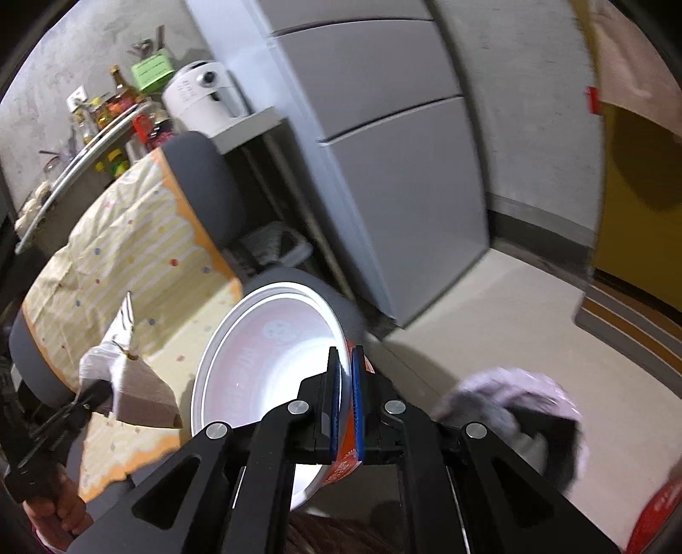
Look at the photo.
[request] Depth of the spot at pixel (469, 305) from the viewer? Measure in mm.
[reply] Depth: 791 mm.
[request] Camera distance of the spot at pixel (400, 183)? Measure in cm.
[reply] The depth is 58.9 cm.
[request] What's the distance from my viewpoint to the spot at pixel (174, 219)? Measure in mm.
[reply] Roughly 416 mm.
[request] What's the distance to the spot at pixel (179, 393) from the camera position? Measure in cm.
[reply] Roughly 31.2 cm.
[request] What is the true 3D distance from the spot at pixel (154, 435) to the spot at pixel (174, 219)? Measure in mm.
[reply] Roughly 380 mm.
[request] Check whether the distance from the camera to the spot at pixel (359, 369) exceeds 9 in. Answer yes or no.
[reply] no
